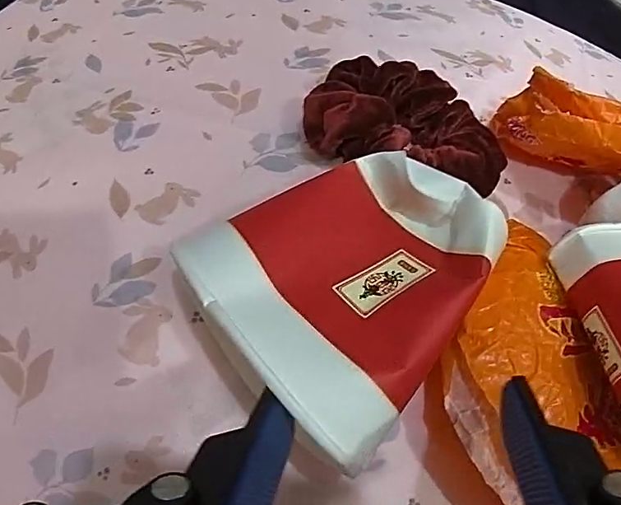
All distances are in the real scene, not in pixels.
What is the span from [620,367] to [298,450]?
104mm

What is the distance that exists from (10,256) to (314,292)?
128 millimetres

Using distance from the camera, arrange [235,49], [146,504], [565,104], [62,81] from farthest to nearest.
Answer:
[235,49] → [62,81] → [565,104] → [146,504]

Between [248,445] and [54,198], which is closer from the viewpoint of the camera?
[248,445]

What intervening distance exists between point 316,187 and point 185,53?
14.7 centimetres

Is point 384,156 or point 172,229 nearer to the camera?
point 384,156

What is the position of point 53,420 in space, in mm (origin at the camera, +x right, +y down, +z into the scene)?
(-87, 54, 145)

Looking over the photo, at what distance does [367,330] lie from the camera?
129 mm

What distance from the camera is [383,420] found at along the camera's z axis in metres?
0.118

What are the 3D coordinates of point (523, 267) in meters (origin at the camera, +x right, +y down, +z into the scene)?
(0.075, 0.005, 0.168)

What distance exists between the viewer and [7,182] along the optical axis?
196 millimetres

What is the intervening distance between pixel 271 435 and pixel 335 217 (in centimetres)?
7.5

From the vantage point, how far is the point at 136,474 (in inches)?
5.51

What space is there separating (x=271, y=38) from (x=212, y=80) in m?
0.050

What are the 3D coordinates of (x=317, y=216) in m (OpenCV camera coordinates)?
(0.002, -0.011, 0.156)

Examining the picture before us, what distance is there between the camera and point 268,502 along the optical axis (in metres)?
0.092

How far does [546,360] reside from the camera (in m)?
0.144

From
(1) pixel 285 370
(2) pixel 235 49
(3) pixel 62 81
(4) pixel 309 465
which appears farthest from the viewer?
(2) pixel 235 49

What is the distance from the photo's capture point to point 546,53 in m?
0.304

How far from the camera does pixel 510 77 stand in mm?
276

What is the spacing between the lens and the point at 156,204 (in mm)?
197

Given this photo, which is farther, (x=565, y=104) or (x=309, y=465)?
(x=565, y=104)
